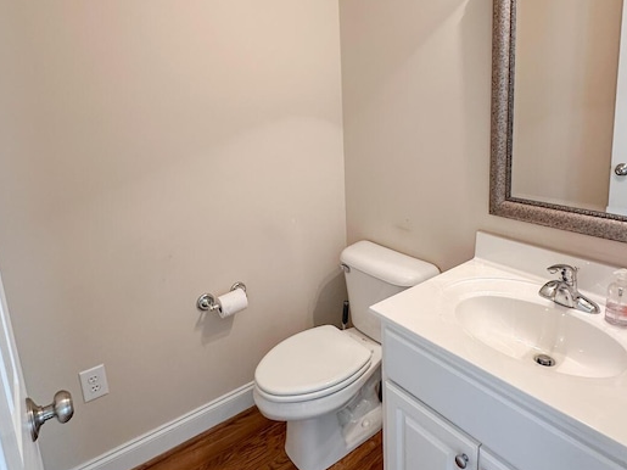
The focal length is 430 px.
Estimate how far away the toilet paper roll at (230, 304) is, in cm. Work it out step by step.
Endpoints: (216, 310), (247, 295)
Physical size ≈ 13.6 cm
Size in pixels = √((247 − 216)² + (310 − 295)²) = 34 px
Distance = focal length × physical size / size in pixels = 430 × 13.6 / 34 = 172.0 cm
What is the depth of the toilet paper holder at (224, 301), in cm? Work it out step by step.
Endpoints: (196, 309), (247, 292)
Physical size ≈ 21.2 cm
Size in pixels = √((247 − 196)² + (309 − 292)²) = 54 px
Distance = focal length × physical size / size in pixels = 430 × 21.2 / 54 = 168.8 cm
